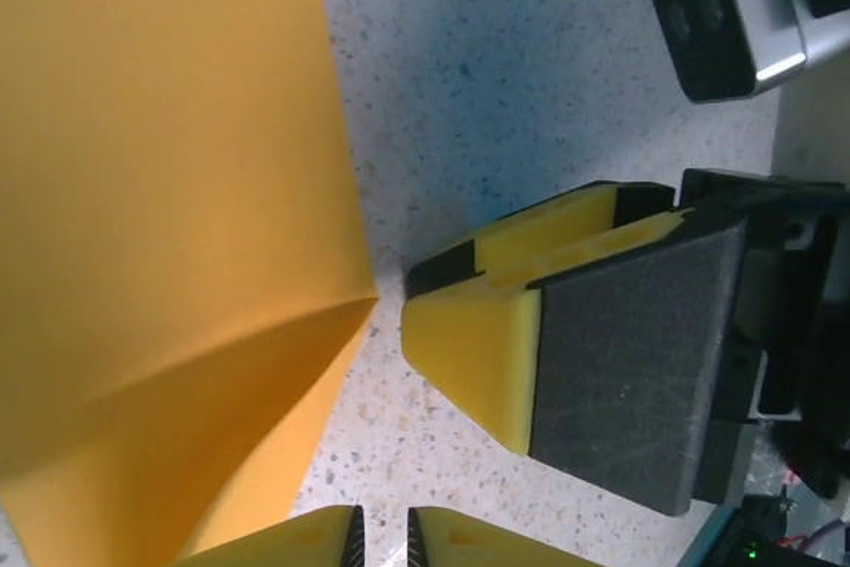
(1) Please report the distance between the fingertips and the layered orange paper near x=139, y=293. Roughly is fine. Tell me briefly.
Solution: Around 7 cm to the layered orange paper.
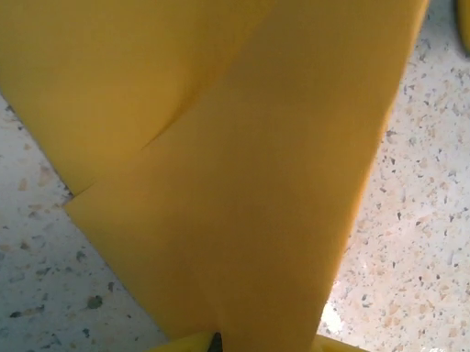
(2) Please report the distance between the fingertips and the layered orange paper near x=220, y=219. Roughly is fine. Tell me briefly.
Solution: Around 4 cm to the layered orange paper near x=220, y=219.
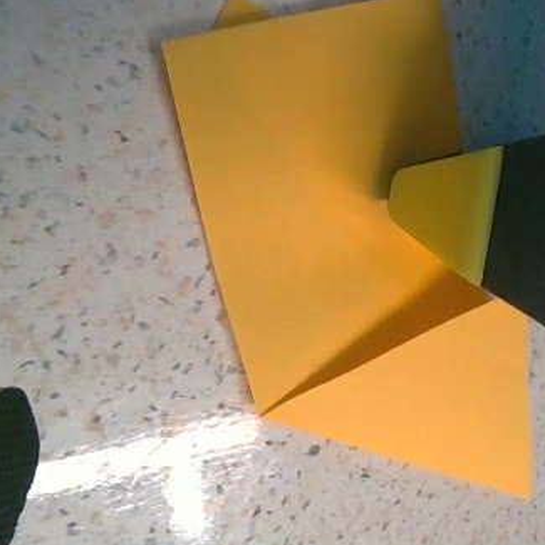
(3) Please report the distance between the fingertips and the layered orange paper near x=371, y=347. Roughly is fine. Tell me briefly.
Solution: Around 11 cm to the layered orange paper.
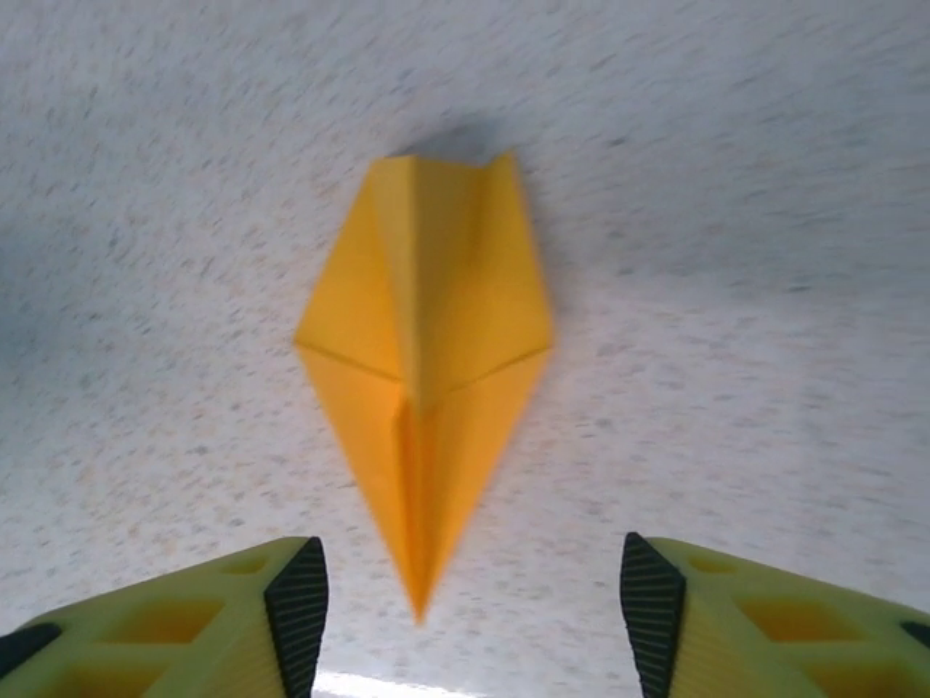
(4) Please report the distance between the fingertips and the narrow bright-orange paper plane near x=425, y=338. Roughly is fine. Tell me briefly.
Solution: Around 14 cm to the narrow bright-orange paper plane.
